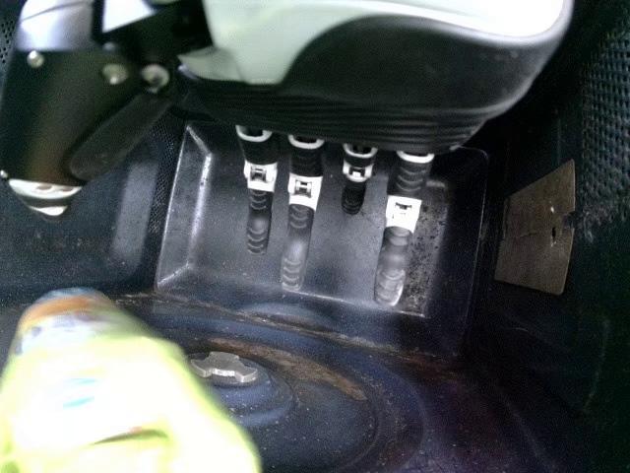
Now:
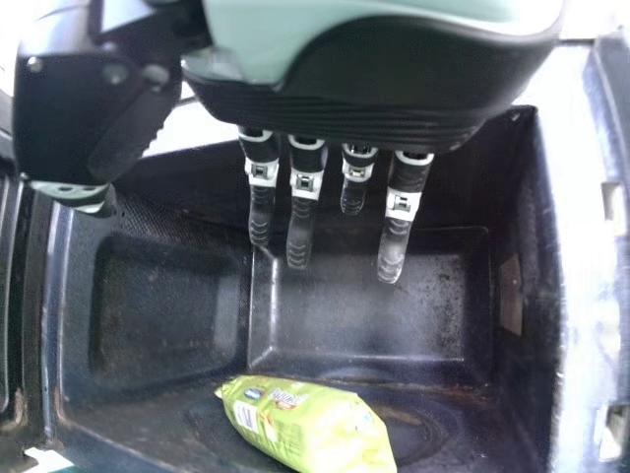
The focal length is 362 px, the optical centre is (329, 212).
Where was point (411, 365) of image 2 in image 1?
[361, 313]
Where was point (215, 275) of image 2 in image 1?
[124, 157]
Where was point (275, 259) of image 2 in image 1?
[209, 154]
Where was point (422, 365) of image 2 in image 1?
[375, 315]
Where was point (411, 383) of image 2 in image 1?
[358, 337]
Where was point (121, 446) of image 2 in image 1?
out of view
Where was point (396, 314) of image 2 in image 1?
[350, 245]
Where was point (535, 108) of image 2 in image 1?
out of view
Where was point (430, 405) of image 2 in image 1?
[381, 373]
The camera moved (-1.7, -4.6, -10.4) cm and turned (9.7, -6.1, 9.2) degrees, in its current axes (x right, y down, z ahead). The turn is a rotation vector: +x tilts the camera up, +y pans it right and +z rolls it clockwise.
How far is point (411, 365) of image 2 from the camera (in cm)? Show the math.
In image 1: (361, 313)
Lens distortion: too large to triangulate
Estimated depth: about 42.2 cm
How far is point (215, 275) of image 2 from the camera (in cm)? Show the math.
In image 1: (124, 157)
Lens distortion: too large to triangulate
Estimated depth: about 41.6 cm
